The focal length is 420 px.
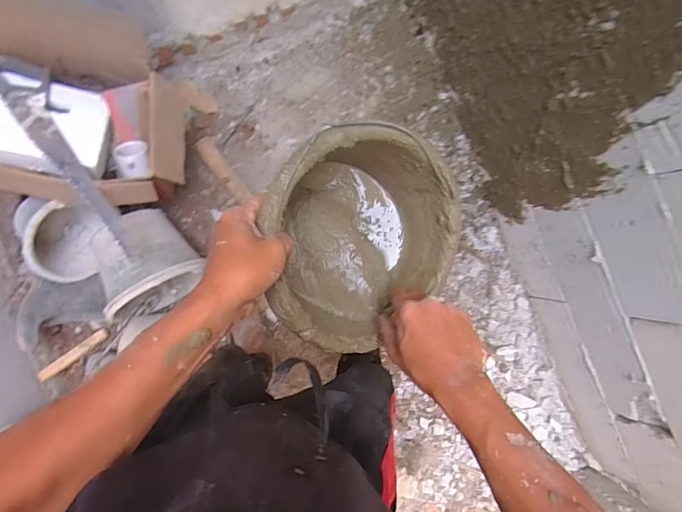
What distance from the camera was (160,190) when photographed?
48.83 inches

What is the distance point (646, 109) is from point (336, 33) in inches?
38.31

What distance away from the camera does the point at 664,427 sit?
953mm

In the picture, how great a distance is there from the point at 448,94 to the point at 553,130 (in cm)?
46.3

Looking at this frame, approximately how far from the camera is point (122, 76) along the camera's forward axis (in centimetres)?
108.1

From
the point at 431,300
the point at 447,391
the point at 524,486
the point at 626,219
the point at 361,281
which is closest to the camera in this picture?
the point at 524,486

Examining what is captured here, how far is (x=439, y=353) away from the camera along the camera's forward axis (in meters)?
0.423

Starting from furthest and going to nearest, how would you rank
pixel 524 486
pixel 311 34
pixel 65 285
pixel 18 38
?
pixel 311 34
pixel 65 285
pixel 18 38
pixel 524 486

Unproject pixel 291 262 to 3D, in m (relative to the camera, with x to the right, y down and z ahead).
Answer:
(-0.063, 0.009, 0.526)

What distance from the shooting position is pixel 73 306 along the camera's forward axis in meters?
1.153

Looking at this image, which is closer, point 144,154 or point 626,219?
point 626,219

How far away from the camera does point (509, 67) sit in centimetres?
96.2

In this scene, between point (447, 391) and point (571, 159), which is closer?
point (447, 391)

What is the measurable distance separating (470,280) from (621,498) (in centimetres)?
71.3

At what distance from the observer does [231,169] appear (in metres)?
1.297

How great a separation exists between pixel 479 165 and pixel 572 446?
3.061 feet

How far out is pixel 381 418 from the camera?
0.669 m

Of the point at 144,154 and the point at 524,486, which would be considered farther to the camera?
the point at 144,154

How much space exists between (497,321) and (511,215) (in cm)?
34.4

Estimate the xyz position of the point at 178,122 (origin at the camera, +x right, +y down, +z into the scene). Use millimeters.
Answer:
(-411, -335, 1068)

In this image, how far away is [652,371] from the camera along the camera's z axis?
0.910 m

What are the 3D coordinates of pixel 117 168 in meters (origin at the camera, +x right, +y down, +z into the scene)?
(-0.566, -0.220, 1.071)

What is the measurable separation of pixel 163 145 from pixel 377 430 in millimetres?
811
